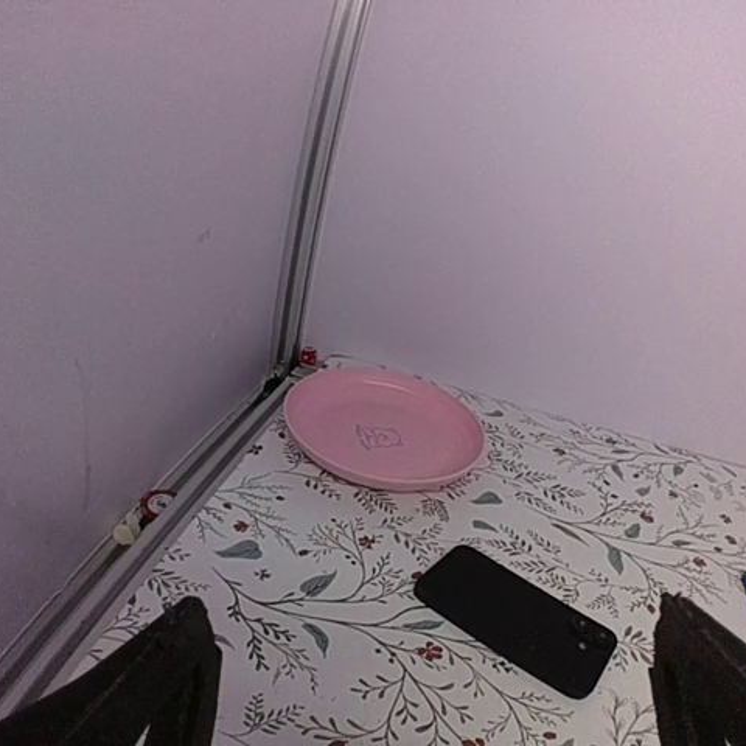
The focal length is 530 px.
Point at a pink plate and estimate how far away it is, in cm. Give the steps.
Location: (381, 428)
Opposite edges: (285, 405), (482, 454)
Size in pixels = sqrt((482 - 285)^2 + (454 - 405)^2) = 203 px
True size ≈ 19.5 cm
Distance = focal length * true size / size in pixels = 530 * 19.5 / 203 = 50.9 cm
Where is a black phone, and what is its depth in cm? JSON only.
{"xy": [526, 625], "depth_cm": 34.0}
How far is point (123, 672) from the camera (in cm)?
6.2
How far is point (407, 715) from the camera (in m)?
0.26
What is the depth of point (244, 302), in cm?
53.4
